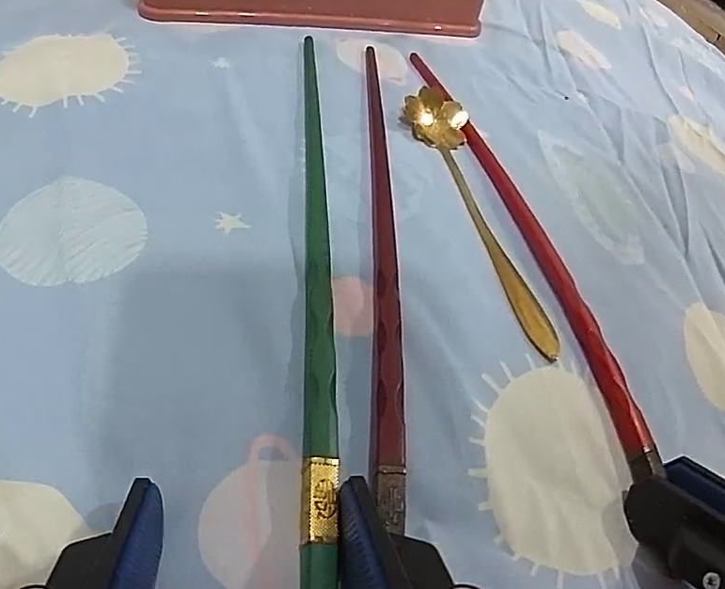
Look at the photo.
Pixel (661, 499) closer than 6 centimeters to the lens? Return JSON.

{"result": false}

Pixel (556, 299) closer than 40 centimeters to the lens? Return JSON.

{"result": true}

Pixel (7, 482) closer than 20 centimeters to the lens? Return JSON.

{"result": true}

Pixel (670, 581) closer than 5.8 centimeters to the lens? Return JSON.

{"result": false}

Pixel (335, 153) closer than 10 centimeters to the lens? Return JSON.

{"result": false}

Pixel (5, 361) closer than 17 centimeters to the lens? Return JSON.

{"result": true}

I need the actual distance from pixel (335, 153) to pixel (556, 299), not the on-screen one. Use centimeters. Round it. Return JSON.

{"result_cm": 9}

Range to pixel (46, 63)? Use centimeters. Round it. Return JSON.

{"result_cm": 21}

